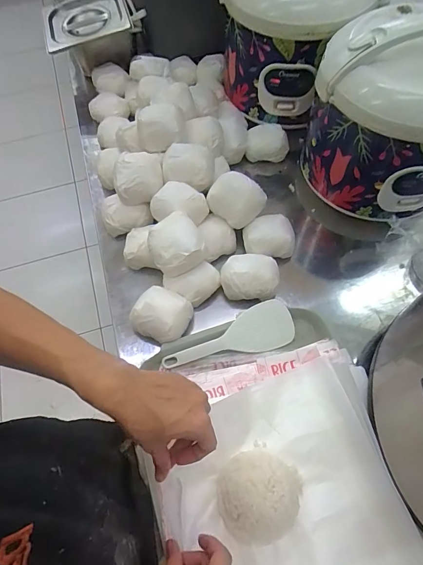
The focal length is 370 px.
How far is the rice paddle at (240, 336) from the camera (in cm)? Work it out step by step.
Edges: (163, 367), (292, 316)
True span ≈ 19.8 cm
Span in the image = sqrt((292 - 163)^2 + (367 - 316)^2) = 139 px
Depth = focal length * true span / span in the image = 370 * 19.8 / 139 = 52.7 cm
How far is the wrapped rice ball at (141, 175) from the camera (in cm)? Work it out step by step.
Edges: (138, 152), (138, 205)
True span ≈ 8.6 cm
Span in the image = 205 - 152 = 53 px
Depth = focal length * true span / span in the image = 370 * 8.6 / 53 = 60.0 cm
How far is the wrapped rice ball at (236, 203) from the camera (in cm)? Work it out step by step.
Edges: (214, 182), (257, 216)
True span ≈ 8.7 cm
Span in the image = sqrt((257 - 214)^2 + (216 - 182)^2) = 55 px
Depth = focal length * true span / span in the image = 370 * 8.7 / 55 = 58.5 cm
